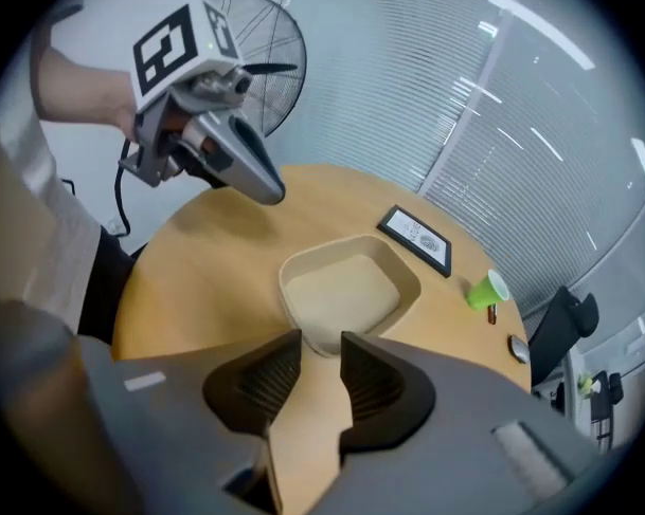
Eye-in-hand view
Query: At which pixel can you see the shallow beige rounded-rectangle containers, and how far away, in inches?
Result: [345, 290], 9.0 inches
